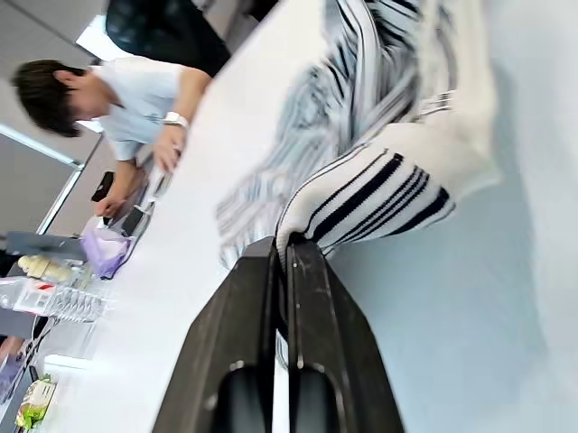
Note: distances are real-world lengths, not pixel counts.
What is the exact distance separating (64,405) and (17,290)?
23.2 centimetres

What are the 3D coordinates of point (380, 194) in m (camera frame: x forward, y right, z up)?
(0.089, 0.029, 0.012)

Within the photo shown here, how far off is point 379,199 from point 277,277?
0.042 metres

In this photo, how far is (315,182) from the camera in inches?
3.48

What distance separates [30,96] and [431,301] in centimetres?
119.1

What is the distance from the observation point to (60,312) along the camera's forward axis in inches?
20.71

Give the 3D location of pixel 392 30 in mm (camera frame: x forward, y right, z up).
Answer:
(173, 64, 128)

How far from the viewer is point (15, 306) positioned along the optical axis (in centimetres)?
49.5

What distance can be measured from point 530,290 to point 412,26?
16.0 cm

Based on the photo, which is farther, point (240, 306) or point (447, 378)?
point (447, 378)

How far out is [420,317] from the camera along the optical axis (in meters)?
0.141

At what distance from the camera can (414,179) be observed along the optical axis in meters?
0.089

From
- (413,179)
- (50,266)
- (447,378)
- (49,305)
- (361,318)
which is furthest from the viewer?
(50,266)

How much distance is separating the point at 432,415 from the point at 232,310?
0.115m

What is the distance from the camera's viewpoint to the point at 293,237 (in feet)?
0.278

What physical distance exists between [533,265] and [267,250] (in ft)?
0.384

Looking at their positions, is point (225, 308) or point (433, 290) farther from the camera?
point (433, 290)

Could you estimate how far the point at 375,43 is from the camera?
168 millimetres

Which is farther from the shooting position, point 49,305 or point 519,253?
point 49,305

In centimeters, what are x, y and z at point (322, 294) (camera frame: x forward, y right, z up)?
(6.5, 0.7, -1.5)

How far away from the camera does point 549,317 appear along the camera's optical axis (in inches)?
4.22

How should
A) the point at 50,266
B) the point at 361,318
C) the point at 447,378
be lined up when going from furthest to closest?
the point at 50,266 → the point at 447,378 → the point at 361,318

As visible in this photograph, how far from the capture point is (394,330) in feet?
0.484
